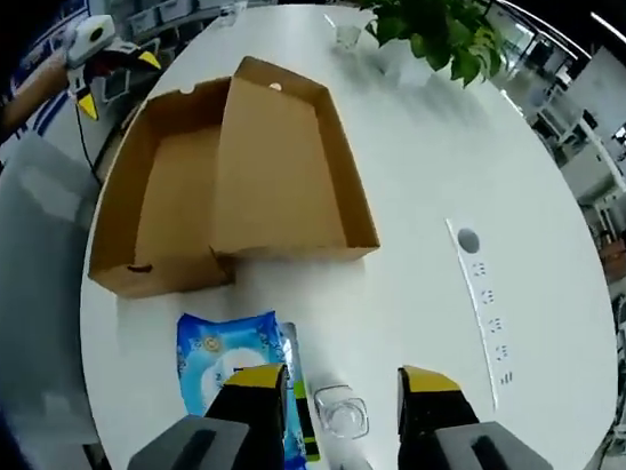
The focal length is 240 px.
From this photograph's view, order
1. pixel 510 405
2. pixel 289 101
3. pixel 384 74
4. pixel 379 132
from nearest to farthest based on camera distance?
pixel 510 405, pixel 289 101, pixel 379 132, pixel 384 74

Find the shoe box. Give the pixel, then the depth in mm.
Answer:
[233,183], 219 mm

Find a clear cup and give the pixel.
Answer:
(339, 412)

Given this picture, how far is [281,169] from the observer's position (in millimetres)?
270

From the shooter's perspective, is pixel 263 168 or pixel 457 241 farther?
pixel 457 241

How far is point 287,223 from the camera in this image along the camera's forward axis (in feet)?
0.79

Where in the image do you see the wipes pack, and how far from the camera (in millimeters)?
[239, 355], 195 millimeters

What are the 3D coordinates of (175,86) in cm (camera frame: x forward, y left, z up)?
(44.7, 35.3, 37.3)

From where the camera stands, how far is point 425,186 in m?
0.34

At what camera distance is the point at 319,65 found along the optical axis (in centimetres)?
49.0

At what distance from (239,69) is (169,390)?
0.44m

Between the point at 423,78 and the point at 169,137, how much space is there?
57.4 cm

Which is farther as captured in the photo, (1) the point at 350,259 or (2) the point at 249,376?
(1) the point at 350,259

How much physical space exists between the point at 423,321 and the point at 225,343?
0.22 metres

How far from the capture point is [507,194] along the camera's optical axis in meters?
0.36

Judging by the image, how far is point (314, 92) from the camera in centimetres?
36.1

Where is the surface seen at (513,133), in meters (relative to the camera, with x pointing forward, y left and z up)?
(0.479, -0.568, 0.319)

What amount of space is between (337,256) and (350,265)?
1.53 inches

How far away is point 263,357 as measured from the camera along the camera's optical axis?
7.70 inches

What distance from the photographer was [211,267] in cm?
20.2
